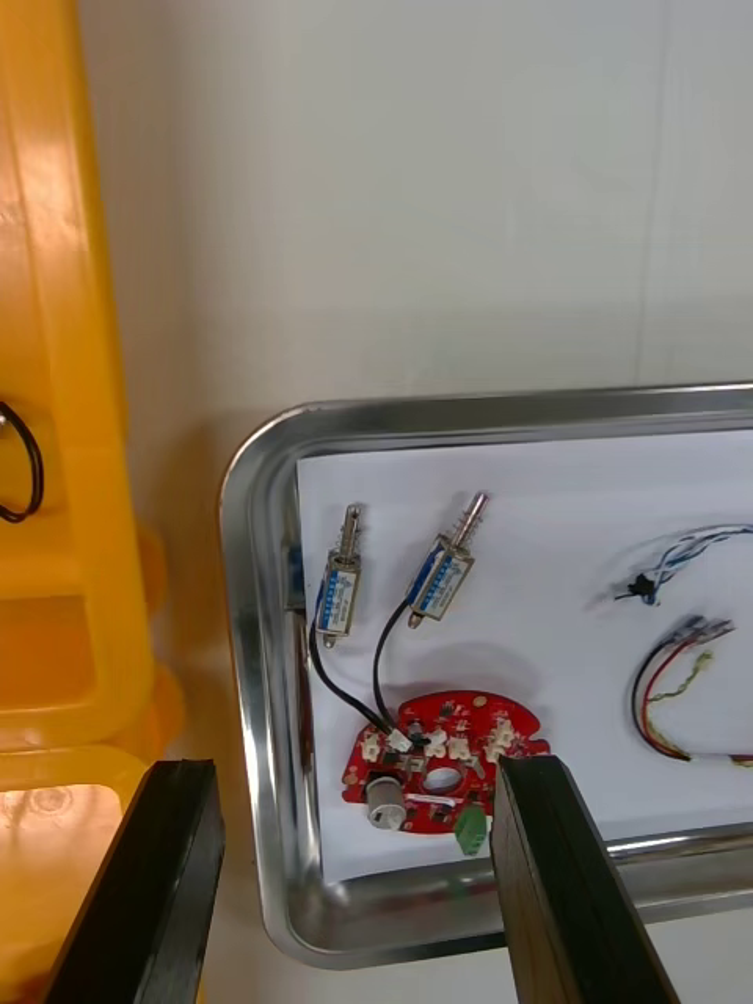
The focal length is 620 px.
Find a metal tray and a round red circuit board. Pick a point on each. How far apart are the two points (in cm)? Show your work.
Metal tray: at (259, 499), depth ≈ 21.6 cm
Round red circuit board: at (469, 733), depth ≈ 26.7 cm
Offset across the image ≈ 13.2 cm
Depth offset = 26.7 - 21.6 = 5.1 cm
Total distance = √(offset across the image² + depth offset²) = √(13.2² + 5.1²) = 14.2 cm
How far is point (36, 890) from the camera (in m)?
0.27
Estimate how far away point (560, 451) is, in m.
0.25
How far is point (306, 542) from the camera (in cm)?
24.6
